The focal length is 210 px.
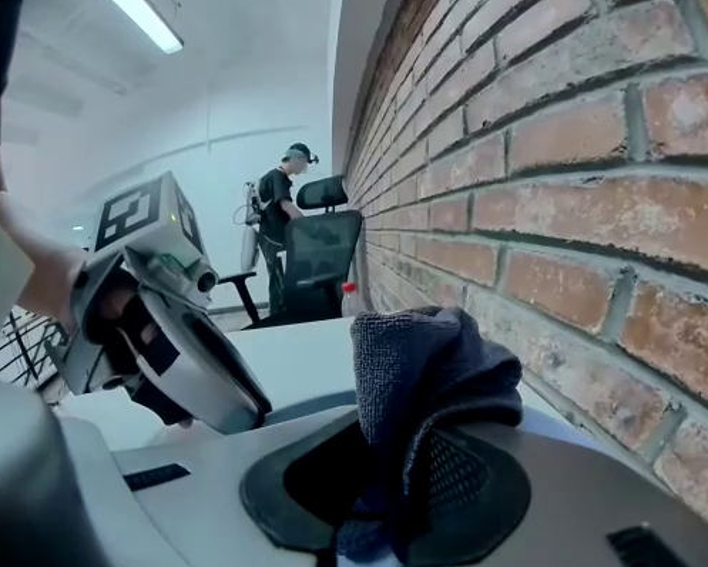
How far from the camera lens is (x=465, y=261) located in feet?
0.851

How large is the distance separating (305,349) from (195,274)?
0.165m

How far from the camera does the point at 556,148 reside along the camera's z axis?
0.355ft

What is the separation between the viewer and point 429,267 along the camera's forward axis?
37.5 cm

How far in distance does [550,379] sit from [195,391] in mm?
257

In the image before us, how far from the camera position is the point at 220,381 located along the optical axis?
10.7 centimetres

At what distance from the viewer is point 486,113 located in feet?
0.580

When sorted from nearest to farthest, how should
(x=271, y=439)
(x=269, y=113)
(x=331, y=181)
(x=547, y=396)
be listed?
(x=271, y=439) < (x=547, y=396) < (x=331, y=181) < (x=269, y=113)

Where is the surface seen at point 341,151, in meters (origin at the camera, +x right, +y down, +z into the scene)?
(-0.108, -0.902, 1.383)

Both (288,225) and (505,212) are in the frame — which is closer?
(505,212)

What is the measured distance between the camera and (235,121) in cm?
204.0

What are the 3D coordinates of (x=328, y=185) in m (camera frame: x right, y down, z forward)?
(-0.155, -0.556, 1.198)

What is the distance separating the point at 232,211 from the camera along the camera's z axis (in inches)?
91.03

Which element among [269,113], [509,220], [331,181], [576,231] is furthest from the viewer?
[269,113]

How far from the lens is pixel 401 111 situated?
17.14 inches

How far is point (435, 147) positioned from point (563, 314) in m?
0.309

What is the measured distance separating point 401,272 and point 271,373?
41.2 centimetres

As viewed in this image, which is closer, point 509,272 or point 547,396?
point 547,396

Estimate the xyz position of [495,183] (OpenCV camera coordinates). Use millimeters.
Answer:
(143, -109, 186)

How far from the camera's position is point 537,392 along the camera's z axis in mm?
138

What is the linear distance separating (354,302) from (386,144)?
47.2 centimetres

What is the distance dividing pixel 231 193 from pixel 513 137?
2.751 metres
